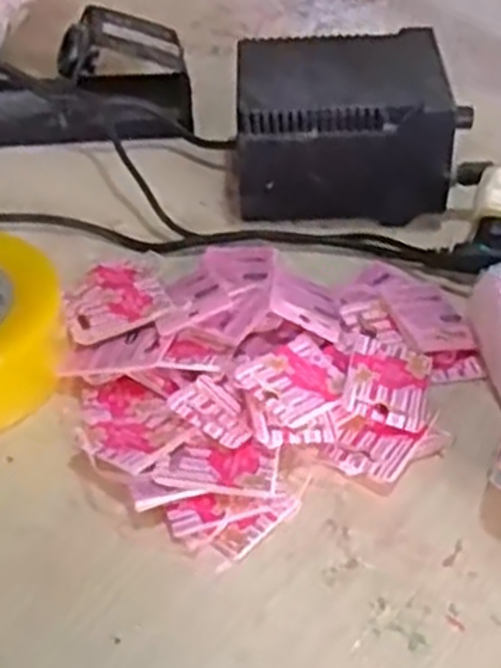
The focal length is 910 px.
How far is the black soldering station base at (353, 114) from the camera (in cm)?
62.9
